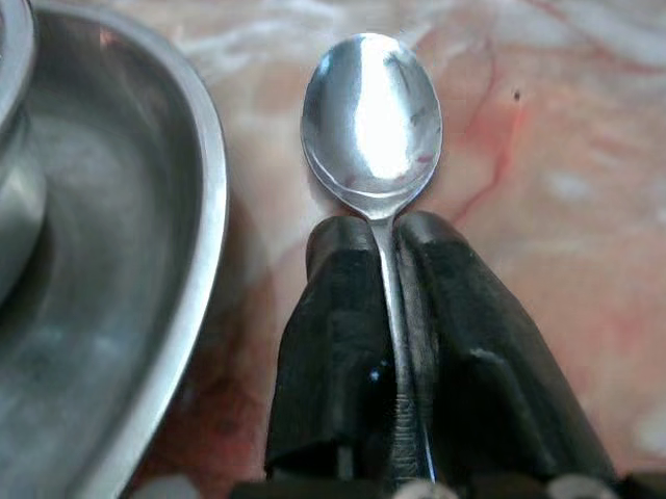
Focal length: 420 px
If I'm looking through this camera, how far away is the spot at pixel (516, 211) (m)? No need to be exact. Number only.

0.12

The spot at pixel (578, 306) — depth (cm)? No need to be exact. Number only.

10

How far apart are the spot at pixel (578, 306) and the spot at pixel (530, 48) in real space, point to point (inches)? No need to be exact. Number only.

4

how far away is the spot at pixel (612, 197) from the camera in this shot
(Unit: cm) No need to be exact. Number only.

12

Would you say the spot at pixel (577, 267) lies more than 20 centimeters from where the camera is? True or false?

False.

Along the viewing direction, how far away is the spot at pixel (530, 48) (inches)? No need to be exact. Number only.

6

